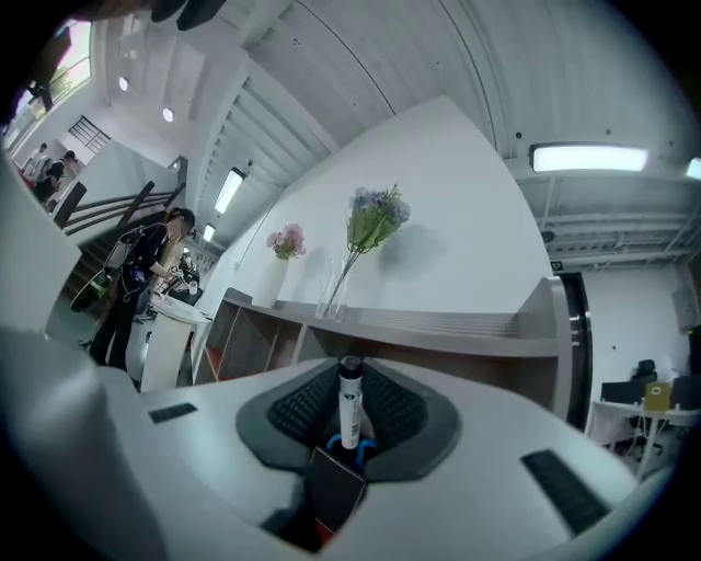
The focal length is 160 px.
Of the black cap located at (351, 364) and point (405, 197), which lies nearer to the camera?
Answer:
the black cap located at (351, 364)
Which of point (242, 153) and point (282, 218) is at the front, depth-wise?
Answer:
point (282, 218)
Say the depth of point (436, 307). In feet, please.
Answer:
approximately 0.8ft
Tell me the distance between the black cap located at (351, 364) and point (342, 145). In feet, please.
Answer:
approximately 5.6ft
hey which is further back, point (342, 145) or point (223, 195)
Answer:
point (223, 195)
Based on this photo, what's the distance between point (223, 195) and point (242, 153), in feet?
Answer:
approximately 2.0ft
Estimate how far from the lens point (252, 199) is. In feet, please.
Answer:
approximately 7.4ft
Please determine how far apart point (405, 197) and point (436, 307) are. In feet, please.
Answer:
approximately 1.0ft
